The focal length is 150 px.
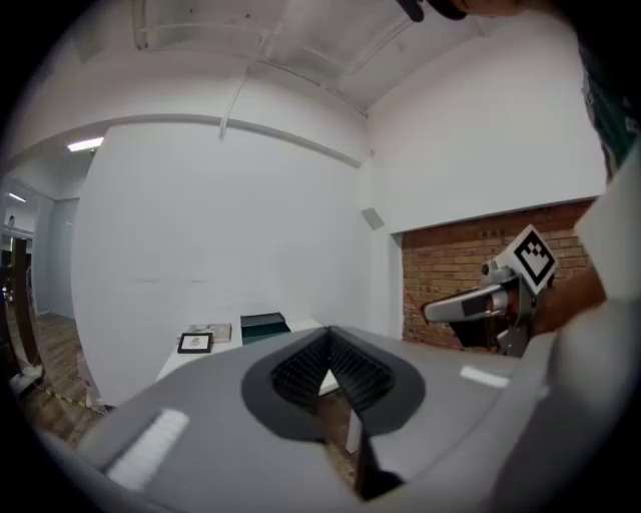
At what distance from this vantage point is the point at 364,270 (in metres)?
1.32

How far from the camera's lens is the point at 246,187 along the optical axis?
0.84 m

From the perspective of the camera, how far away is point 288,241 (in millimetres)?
976

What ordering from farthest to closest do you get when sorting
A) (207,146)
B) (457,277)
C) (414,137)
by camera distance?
(414,137) → (457,277) → (207,146)

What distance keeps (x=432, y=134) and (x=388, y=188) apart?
63.2cm

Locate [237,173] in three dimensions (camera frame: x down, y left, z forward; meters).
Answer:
(-0.517, 0.529, 0.814)

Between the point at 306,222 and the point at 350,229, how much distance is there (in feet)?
1.32

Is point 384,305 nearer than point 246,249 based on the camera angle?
No

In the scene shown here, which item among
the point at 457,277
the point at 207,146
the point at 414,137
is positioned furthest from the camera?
the point at 414,137

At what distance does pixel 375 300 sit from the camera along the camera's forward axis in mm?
1332

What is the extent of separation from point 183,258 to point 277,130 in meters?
1.07

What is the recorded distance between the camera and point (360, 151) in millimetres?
1350

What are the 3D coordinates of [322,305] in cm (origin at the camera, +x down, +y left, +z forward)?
(36.1, -0.1, 106.8)

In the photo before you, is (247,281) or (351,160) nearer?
(247,281)

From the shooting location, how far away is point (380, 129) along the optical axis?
1330 millimetres

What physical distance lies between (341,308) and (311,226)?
0.67 m

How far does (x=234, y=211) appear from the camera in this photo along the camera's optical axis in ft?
2.64

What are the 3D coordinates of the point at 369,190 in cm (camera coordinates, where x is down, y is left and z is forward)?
(-58.0, -42.2, 125.9)

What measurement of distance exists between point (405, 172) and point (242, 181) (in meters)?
1.30

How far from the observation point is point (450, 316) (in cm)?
15.1

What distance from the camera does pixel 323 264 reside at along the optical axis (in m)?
1.10

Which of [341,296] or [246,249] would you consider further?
[341,296]

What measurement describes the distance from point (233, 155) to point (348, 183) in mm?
954
